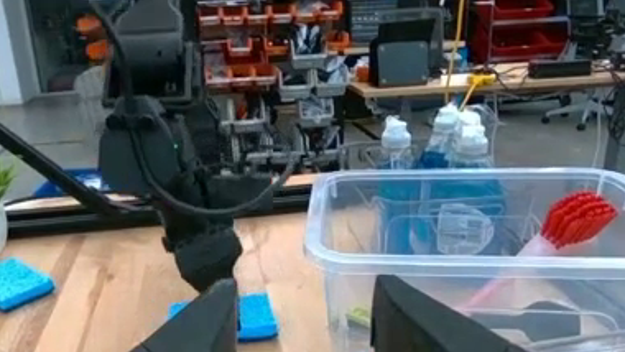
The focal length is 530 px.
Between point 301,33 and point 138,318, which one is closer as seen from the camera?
point 138,318

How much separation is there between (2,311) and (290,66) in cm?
195.1

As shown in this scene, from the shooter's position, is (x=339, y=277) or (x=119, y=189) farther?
(x=119, y=189)

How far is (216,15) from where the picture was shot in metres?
2.280

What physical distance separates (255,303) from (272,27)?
195.8 centimetres

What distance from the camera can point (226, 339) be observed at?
0.081 metres

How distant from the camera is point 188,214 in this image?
0.418m

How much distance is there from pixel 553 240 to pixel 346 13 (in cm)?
211.8

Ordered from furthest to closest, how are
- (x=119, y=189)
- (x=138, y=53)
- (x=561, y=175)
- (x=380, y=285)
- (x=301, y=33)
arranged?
(x=301, y=33), (x=561, y=175), (x=138, y=53), (x=119, y=189), (x=380, y=285)

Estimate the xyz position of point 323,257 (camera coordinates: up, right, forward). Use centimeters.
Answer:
(-5.0, 0.6, 32.6)

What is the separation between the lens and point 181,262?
41.6 centimetres

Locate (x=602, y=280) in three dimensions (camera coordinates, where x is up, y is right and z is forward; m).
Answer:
(-0.060, 0.165, 0.322)

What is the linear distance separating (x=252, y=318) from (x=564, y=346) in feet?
0.874

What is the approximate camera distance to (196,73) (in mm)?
461

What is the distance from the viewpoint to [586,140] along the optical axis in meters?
4.027

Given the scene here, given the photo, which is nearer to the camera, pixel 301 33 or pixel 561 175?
pixel 561 175

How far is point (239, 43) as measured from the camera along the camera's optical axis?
2327 millimetres

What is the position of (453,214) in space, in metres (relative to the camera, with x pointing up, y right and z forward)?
(-0.036, 0.126, 0.504)

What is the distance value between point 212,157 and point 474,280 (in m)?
0.471

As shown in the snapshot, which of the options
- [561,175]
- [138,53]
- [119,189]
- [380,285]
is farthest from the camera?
[561,175]

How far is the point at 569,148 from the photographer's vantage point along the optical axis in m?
3.848

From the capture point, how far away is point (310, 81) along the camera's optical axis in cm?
236.9

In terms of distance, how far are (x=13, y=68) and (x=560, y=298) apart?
569.7cm
